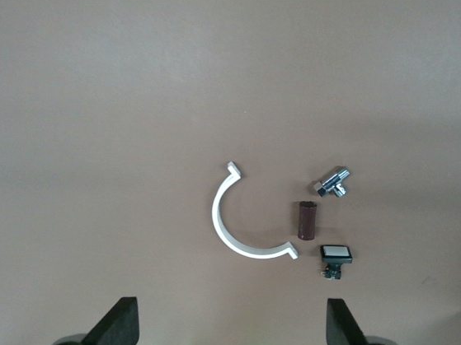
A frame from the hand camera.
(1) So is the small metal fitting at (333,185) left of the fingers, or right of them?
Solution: The small metal fitting at (333,185)? right.
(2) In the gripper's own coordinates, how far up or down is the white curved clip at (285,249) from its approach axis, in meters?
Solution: The gripper's vertical error to the white curved clip at (285,249), expressed in its own frame, is 0.064 meters down.
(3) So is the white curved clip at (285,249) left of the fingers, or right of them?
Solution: The white curved clip at (285,249)? right.
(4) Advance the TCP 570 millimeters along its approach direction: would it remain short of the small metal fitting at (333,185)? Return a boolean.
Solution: False
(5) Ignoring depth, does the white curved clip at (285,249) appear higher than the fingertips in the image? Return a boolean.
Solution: True.
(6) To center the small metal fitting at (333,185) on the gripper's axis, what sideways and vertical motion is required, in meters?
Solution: Move 0.139 meters to the right and 0.047 meters up.
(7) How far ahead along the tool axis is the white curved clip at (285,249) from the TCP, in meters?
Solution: 0.384 meters more.
